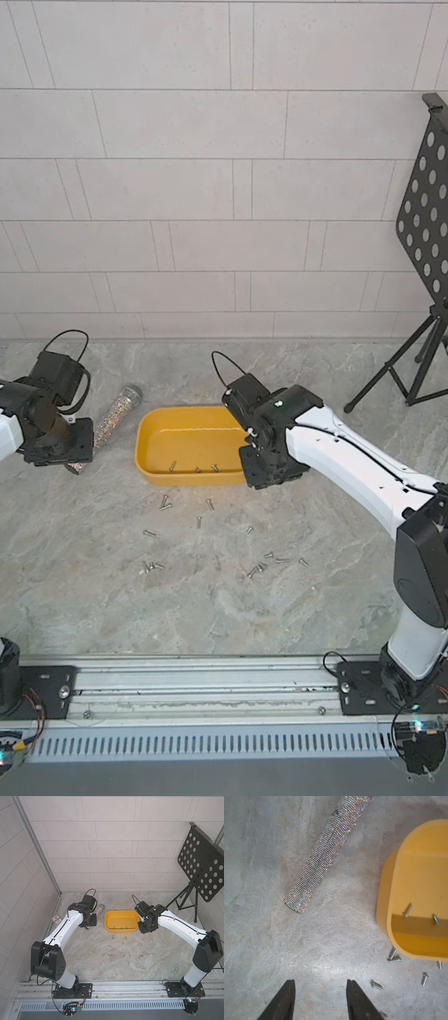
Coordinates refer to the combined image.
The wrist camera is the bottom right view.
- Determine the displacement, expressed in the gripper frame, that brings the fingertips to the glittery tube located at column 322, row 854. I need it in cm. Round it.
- That's 0 cm right, 8 cm up and 13 cm forward.
